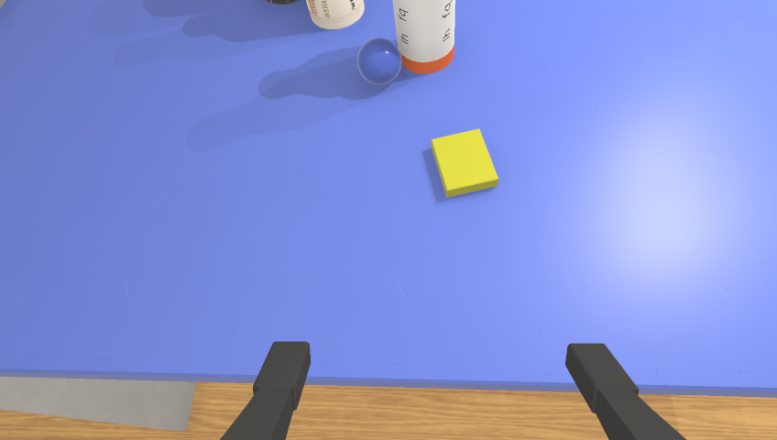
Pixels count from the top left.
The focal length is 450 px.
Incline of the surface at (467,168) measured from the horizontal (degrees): 0°
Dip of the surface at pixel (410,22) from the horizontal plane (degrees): 90°
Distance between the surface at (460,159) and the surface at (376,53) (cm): 12.8 cm
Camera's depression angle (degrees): 61°
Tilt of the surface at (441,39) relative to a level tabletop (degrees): 90°
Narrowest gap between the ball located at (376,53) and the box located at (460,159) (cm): 8.0 cm
